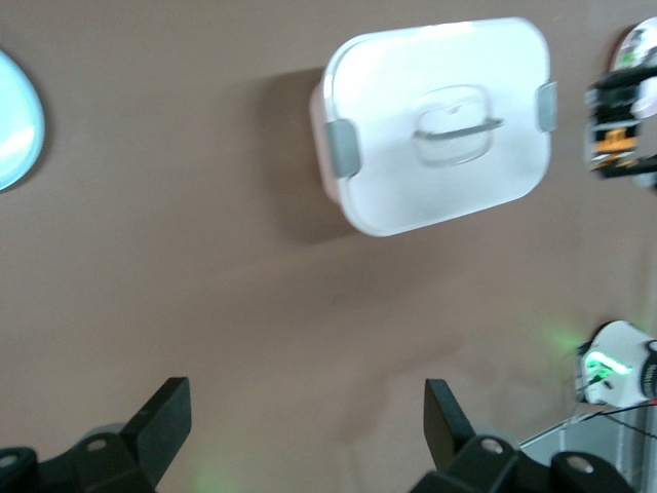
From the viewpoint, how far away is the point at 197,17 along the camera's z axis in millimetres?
517

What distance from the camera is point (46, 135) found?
48.7 cm

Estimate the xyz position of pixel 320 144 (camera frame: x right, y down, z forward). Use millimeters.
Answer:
(-16, -154, 575)

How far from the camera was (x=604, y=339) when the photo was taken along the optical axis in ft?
3.07

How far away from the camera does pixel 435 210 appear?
53.1 cm

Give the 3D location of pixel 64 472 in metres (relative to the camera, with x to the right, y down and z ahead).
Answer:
(-0.067, 0.056, 0.100)

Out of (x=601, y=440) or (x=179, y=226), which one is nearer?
(x=179, y=226)

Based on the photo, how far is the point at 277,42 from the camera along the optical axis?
0.56m

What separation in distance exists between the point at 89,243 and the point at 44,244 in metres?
0.05

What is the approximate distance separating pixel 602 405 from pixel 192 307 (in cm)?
105.5

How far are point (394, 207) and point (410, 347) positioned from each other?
355 mm

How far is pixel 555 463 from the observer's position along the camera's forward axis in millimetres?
97

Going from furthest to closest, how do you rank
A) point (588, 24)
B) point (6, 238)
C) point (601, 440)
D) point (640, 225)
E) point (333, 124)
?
point (601, 440), point (640, 225), point (588, 24), point (6, 238), point (333, 124)

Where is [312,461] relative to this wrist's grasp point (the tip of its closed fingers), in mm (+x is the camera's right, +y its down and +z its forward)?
(-25, 331, 574)

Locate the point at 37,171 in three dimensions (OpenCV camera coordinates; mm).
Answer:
(-367, -100, 492)

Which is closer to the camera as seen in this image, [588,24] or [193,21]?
[193,21]

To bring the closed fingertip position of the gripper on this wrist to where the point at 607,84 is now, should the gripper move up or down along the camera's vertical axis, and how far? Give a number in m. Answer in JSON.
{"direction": "up", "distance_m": 0.194}

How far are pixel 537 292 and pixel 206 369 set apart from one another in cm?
68.4

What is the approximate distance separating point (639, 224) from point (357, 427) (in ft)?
2.60

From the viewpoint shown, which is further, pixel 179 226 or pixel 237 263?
pixel 237 263

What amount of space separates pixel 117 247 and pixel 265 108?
28.3 cm

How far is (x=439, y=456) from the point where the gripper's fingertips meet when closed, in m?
0.06

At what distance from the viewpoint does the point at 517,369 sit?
88.1 centimetres

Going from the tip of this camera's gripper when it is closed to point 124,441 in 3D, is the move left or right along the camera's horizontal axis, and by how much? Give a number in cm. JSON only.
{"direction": "left", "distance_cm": 4.8}

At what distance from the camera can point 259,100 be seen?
0.57m

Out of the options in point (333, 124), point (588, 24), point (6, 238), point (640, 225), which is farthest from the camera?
point (640, 225)

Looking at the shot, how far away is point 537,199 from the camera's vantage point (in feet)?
2.60
